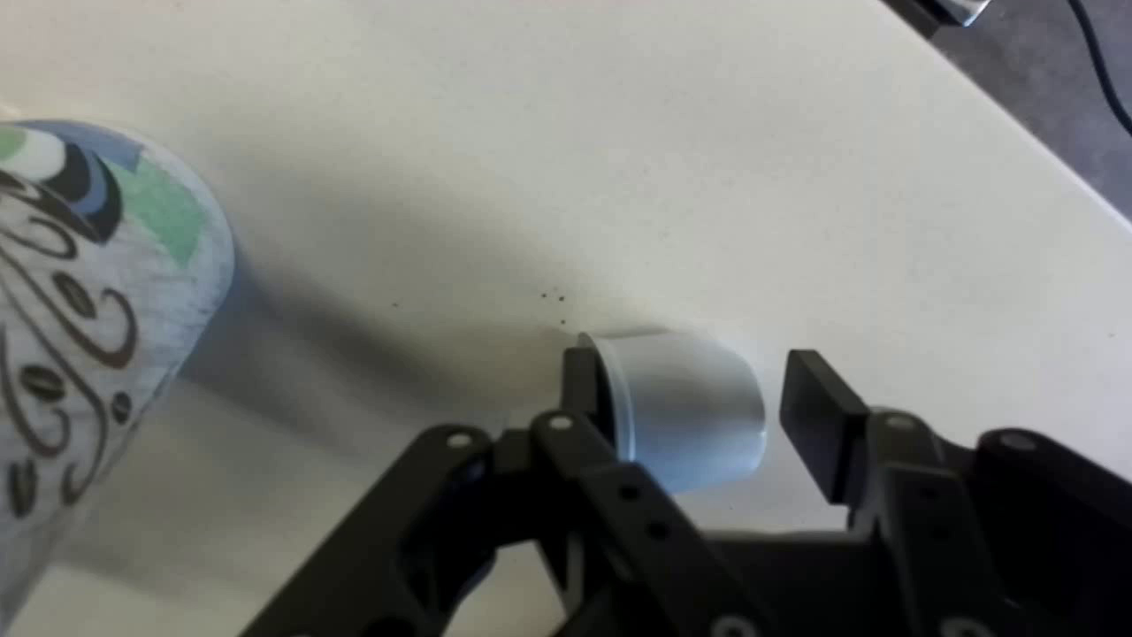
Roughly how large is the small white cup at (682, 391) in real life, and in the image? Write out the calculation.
Real span ≈ 4.3 cm
Edges: (670, 331), (702, 487)
Apparent span = sqrt((702 - 670)^2 + (487 - 331)^2) = 159 px
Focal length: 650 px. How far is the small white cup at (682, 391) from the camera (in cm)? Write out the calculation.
Distance from the camera = focal length * real span / apparent span = 650 * 4.3 / 159 = 17.6 cm
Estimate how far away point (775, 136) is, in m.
0.170
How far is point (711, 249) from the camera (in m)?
0.182
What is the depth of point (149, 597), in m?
0.221
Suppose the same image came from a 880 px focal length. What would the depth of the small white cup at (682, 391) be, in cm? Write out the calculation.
Distance from the camera = focal length * real span / apparent span = 880 * 4.3 / 159 = 23.8 cm
